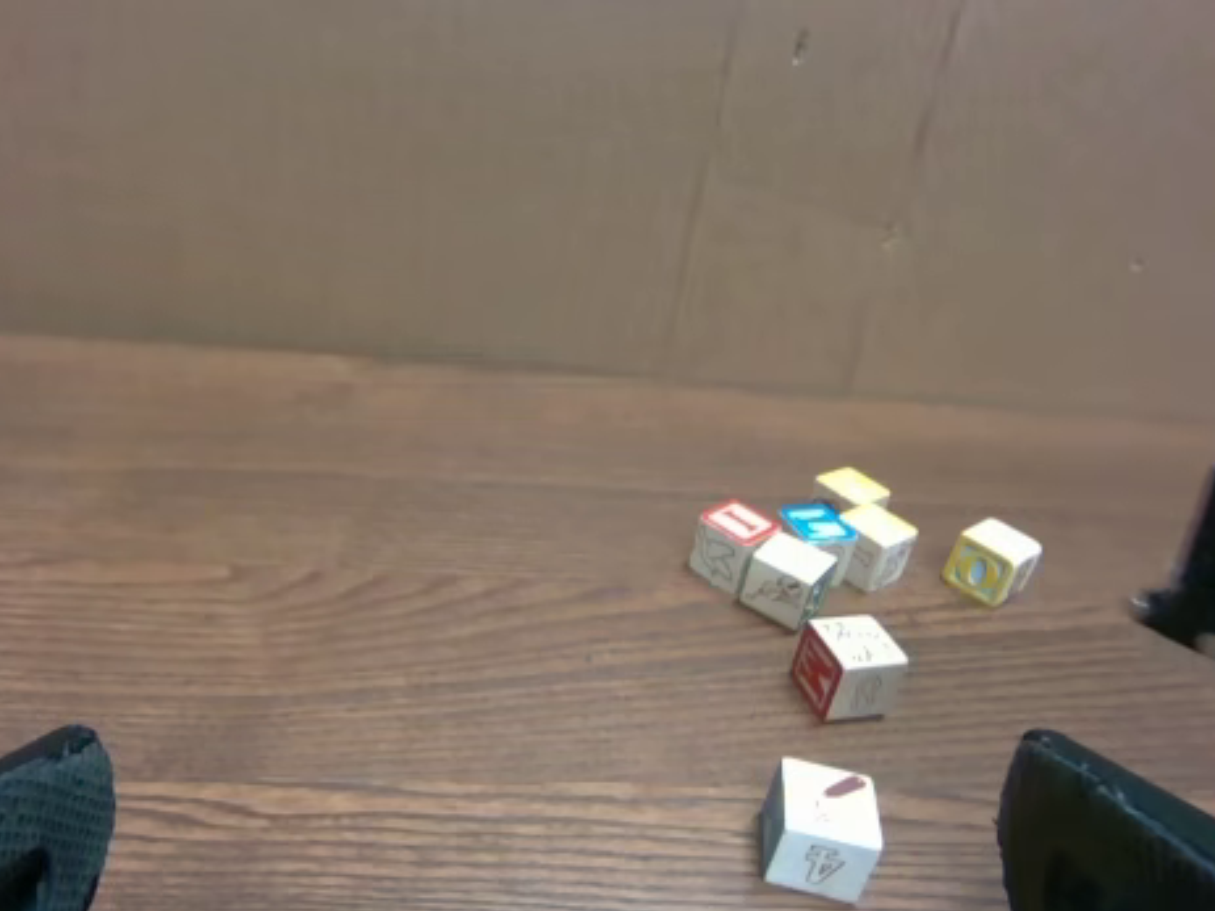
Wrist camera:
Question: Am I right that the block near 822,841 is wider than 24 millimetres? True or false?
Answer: true

